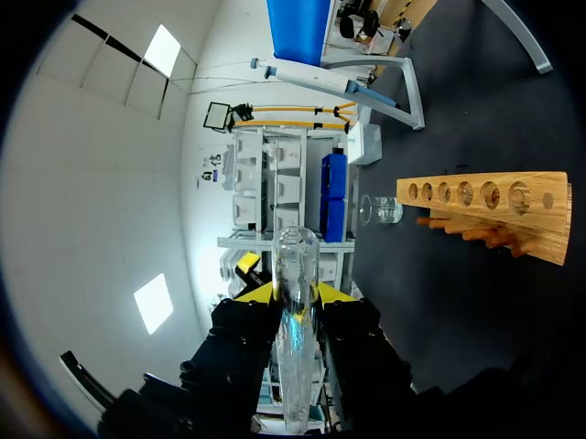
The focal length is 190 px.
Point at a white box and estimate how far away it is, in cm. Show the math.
Location: (287, 185)
Opposite edges: (287, 176), (287, 202)
Size in the image = 202 - 176 = 26 px
Actual size ≈ 24.2 cm
Depth = focal length × actual size / size in the image = 190 × 24.2 / 26 = 176.8 cm
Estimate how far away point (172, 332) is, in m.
1.91
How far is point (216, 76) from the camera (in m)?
2.14
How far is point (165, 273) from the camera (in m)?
1.99
